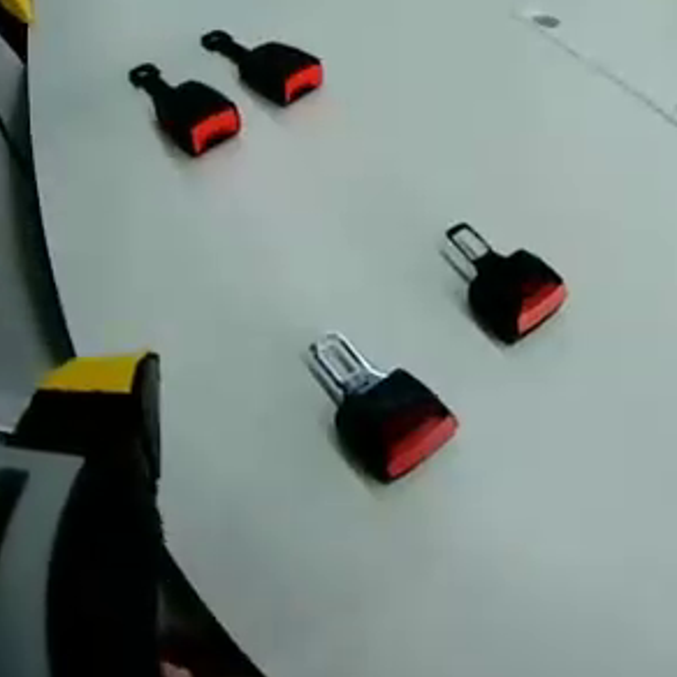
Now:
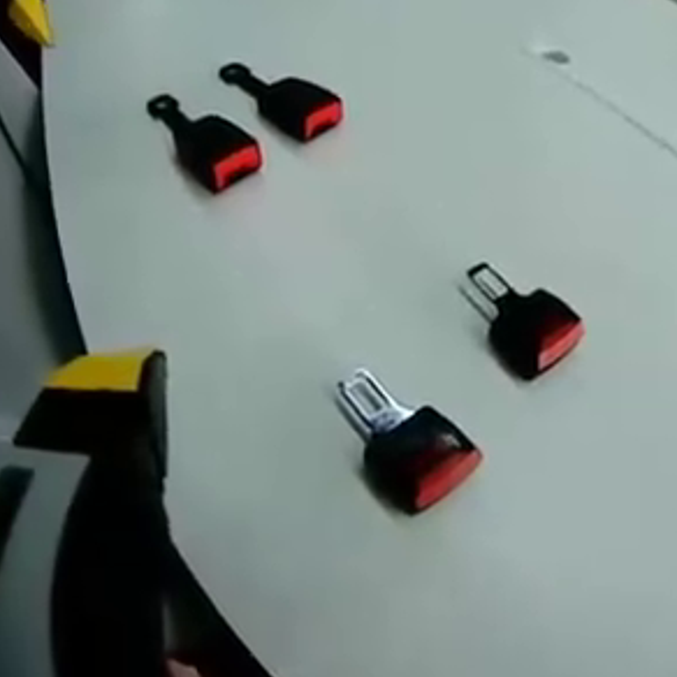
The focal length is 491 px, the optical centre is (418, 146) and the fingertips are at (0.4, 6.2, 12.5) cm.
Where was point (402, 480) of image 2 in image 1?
[375, 446]
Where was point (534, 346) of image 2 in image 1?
[514, 309]
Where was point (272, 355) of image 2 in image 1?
[247, 319]
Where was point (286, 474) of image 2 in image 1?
[259, 440]
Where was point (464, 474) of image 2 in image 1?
[440, 440]
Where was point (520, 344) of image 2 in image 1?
[500, 306]
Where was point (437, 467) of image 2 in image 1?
[410, 432]
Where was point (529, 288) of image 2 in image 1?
[510, 249]
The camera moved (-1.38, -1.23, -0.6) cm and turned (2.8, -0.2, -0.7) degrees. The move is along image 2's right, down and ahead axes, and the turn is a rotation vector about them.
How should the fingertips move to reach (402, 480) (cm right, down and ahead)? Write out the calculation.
Same point in image 1: (375, 446)
Lens distortion: too large to triangulate
Depth by eye ≈ 19.8 cm
Right of the camera ≈ -0.7 cm
Down from the camera ≈ 16.2 cm
Offset = (right, down, depth) - fingertips = (-0.7, 16.2, 19.8) - (0.4, 6.2, 12.5) = (-1.1, 10.0, 7.3) cm
Between the fingers? no
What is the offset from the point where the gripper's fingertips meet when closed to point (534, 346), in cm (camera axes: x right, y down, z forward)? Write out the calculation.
Same point in image 1: (514, 309)
Lens distortion: too large to triangulate
Depth by eye ≈ 26.8 cm
Right of the camera ≈ 6.9 cm
Down from the camera ≈ 11.9 cm
Offset = (right, down, depth) - fingertips = (6.9, 11.9, 26.8) - (0.4, 6.2, 12.5) = (6.5, 5.7, 14.3) cm
Between the fingers? no
